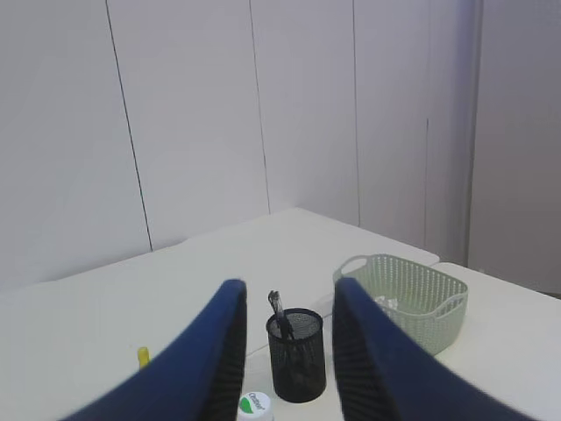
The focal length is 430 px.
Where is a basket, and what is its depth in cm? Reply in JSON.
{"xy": [435, 315], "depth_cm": 64.0}
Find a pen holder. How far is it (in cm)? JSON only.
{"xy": [299, 357], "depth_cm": 59.9}
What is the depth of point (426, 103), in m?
1.783
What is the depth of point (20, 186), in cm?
101.9
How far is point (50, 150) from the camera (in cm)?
103.5
